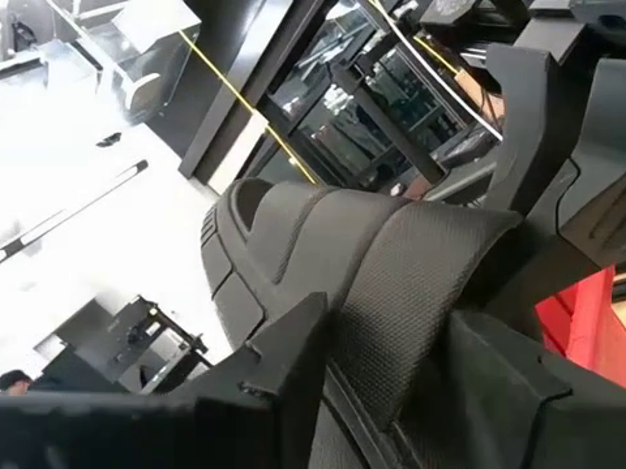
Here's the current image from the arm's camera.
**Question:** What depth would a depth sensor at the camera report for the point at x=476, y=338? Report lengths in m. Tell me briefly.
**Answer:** Somewhere near 0.08 m.

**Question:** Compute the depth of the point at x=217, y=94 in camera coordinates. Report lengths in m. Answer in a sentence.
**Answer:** Its depth is about 3.47 m.

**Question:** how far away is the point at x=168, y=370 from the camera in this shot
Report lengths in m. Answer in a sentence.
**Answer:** The depth is 2.93 m.

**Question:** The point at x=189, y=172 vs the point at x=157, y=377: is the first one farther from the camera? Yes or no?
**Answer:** yes

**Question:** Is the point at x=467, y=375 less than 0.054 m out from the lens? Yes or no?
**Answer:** no

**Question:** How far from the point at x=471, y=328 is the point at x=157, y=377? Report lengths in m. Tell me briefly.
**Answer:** Around 3.17 m, point to point.

